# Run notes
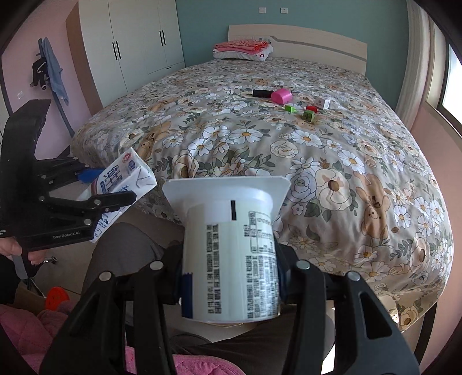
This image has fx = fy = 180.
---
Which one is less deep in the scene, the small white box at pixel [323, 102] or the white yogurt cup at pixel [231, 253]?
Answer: The white yogurt cup.
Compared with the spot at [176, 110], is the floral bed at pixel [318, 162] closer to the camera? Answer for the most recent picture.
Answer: Yes.
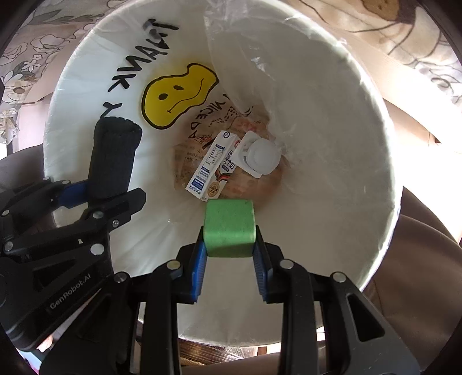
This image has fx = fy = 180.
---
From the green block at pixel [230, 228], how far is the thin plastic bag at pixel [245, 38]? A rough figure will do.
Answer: 4 inches.
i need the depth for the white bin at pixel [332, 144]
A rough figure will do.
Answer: 3 inches.
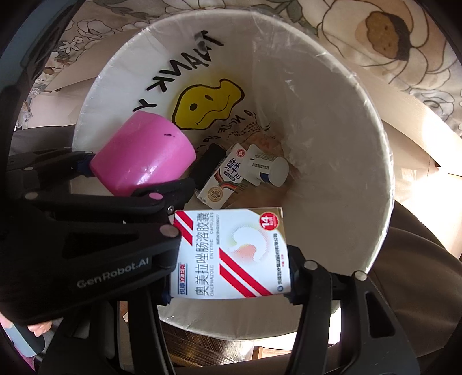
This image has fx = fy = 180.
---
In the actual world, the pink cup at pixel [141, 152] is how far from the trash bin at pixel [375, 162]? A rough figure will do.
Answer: 5 inches.
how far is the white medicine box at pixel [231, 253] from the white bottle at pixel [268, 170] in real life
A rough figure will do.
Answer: 8 inches.
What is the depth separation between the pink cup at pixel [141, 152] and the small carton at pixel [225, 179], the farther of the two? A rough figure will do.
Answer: 9 inches.
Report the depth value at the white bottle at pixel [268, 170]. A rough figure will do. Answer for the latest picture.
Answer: 11 inches.
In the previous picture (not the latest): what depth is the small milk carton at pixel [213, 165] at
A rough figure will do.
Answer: 11 inches.
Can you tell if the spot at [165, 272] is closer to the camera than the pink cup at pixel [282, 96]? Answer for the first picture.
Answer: Yes.
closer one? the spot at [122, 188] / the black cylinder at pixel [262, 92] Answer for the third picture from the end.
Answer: The spot at [122, 188].
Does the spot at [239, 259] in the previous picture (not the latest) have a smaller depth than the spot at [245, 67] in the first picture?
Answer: Yes.
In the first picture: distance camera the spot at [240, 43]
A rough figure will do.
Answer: 59 inches.
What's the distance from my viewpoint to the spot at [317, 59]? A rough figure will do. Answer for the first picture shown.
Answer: 59 inches.
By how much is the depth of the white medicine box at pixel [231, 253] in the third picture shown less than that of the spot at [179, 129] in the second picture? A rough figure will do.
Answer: 7 inches.
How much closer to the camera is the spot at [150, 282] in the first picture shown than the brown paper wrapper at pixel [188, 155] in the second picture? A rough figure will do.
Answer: 10 inches.
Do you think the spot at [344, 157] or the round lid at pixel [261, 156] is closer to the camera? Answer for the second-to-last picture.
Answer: The spot at [344, 157].
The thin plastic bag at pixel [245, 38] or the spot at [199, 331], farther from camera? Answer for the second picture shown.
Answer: The spot at [199, 331].
